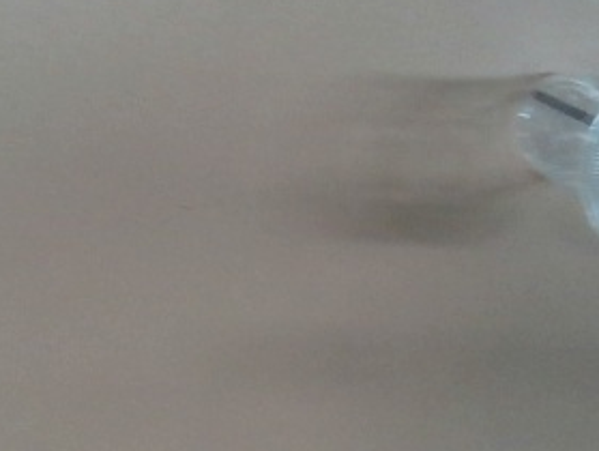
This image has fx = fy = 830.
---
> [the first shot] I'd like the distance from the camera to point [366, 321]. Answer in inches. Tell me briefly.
About 21.8 in.
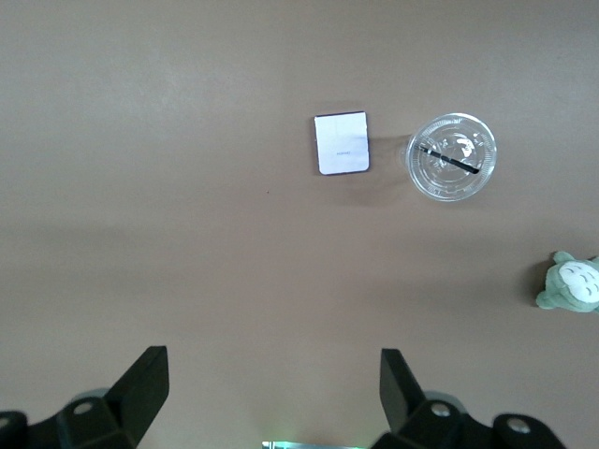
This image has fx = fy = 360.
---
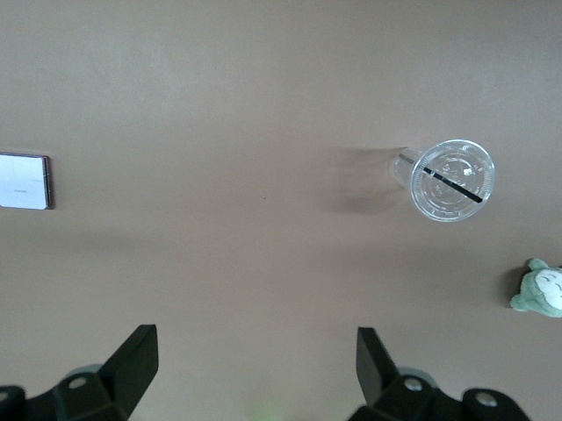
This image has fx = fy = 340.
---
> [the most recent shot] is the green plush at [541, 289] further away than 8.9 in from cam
Yes.
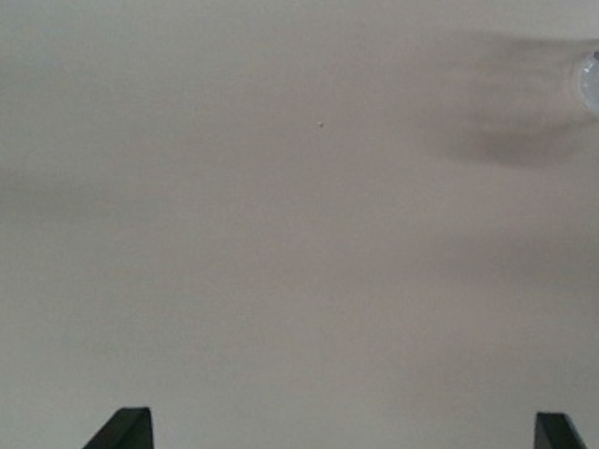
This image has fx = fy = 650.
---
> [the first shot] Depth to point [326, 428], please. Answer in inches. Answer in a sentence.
I'd say 22.5 in.
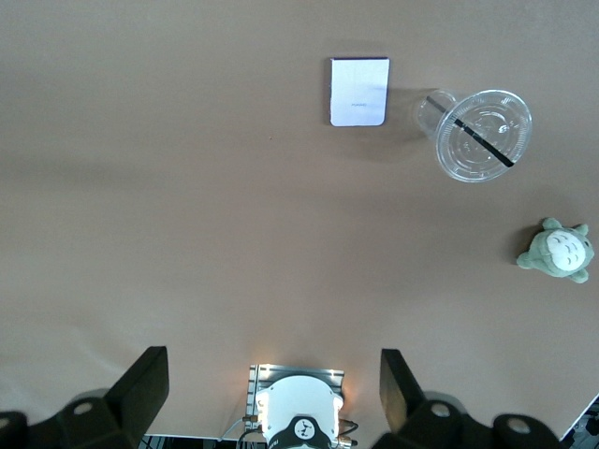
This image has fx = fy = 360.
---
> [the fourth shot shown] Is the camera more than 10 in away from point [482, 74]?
Yes.
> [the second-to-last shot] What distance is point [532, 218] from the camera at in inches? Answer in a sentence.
Its depth is about 20.8 in.
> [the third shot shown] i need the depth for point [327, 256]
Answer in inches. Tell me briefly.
About 22.6 in.
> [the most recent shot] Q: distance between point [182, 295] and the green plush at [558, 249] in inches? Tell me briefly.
Around 24.4 in, point to point.
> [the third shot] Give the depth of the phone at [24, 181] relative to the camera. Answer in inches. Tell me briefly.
Approximately 20.9 in.
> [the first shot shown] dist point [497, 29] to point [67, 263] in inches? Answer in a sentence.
I'd say 11.7 in.
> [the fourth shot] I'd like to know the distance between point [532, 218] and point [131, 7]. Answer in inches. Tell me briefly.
Estimated: 14.2 in.
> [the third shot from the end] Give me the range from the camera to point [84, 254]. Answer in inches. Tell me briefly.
22.8 in, roughly.
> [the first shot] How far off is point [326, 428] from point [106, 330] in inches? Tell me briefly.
6.6 in or so.
